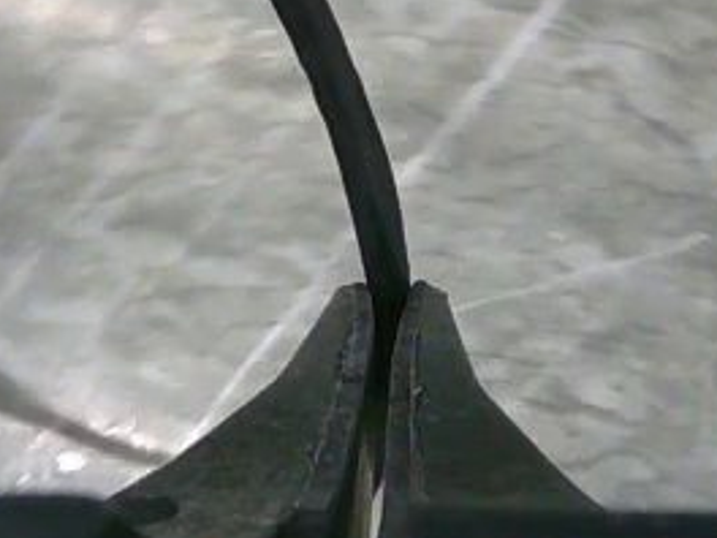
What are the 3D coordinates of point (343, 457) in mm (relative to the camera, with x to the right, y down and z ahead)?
(-1, 15, 89)

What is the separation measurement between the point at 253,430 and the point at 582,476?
259 millimetres

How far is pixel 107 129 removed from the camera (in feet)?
1.167

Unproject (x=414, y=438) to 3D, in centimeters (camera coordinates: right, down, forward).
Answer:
(0.5, 1.4, 9.2)

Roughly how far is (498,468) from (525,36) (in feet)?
0.893

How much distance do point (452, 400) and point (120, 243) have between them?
26.9cm

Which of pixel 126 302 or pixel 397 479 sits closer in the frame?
pixel 397 479

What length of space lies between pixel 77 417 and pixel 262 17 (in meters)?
0.143

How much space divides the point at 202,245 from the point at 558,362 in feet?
0.394

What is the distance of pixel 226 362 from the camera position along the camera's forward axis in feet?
1.151

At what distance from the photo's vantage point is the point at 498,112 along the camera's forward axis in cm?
33.9

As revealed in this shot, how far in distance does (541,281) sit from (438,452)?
0.835ft

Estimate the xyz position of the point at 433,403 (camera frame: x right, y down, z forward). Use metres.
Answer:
(0.007, 0.012, 0.100)

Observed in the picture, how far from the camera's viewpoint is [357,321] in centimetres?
12.6

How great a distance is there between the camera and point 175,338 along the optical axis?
35.3 cm

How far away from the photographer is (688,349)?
33.2cm

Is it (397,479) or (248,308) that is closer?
(397,479)

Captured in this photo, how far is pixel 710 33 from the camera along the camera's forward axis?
13.00 inches

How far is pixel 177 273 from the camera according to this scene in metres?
0.353

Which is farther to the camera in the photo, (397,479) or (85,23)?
(85,23)

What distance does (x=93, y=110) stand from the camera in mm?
356
